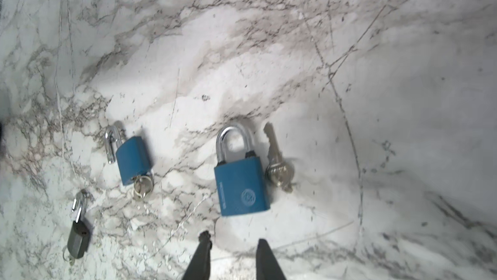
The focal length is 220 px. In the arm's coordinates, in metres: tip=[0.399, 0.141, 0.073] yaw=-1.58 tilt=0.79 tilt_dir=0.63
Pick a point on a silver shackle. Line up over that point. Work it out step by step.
Silver shackle: pixel (237, 127)
Going straight down, the gripper lands at: (280, 219)
Gap right in the image ≈ -0.030 m
Gap up in the image ≈ 0.061 m
Image right, in the arm's axes = (cos(yaw), sin(yaw)) = (cos(-1.58), sin(-1.58)) = (-0.009, -1.000)
Image up, in the arm's axes = (-sin(yaw), cos(yaw)) = (1.000, -0.009)
Move = gap right * image right + gap up * image up = -0.030 * (-0.009, -1.000) + 0.061 * (1.000, -0.009) = (0.061, 0.029) m
New position = tip + move = (0.399, 0.141) + (0.061, 0.029) = (0.460, 0.170) m
Length of the move = sqrt(0.061^2 + 0.029^2) = 0.068 m
Lined up before moving (within 0.02 m)? 0.068 >= 0.02, so no
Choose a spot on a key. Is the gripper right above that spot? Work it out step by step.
Key: pixel (280, 171)
Going straight down, the gripper lands at: (280, 219)
Gap right in the image ≈ 0.002 m
Gap up in the image ≈ 0.029 m
Image right, in the arm's axes = (cos(yaw), sin(yaw)) = (cos(-1.58), sin(-1.58)) = (-0.009, -1.000)
Image up, in the arm's axes = (-sin(yaw), cos(yaw)) = (1.000, -0.009)
Move = gap right * image right + gap up * image up = 0.002 * (-0.009, -1.000) + 0.029 * (1.000, -0.009) = (0.029, -0.002) m
New position = tip + move = (0.399, 0.141) + (0.029, -0.002) = (0.428, 0.139) m
Length of the move = sqrt(0.029^2 + (-0.002)^2) = 0.029 m
Lined up (within 0.02 m)? 0.029 >= 0.02, so no
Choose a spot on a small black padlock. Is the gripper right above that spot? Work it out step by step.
Small black padlock: pixel (79, 232)
Going straight down, the gripper lands at: (280, 219)
Gap right in the image ≈ -0.241 m
Gap up in the image ≈ -0.039 m
Image right, in the arm's axes = (cos(yaw), sin(yaw)) = (cos(-1.58), sin(-1.58)) = (-0.009, -1.000)
Image up, in the arm's axes = (-sin(yaw), cos(yaw)) = (1.000, -0.009)
Move = gap right * image right + gap up * image up = -0.241 * (-0.009, -1.000) + (-0.039) * (1.000, -0.009) = (-0.037, 0.241) m
New position = tip + move = (0.399, 0.141) + (-0.037, 0.241) = (0.362, 0.382) m
Length of the move = sqrt((-0.037)^2 + 0.241^2) = 0.244 m
Lined up (within 0.02 m)? 0.244 >= 0.02, so no
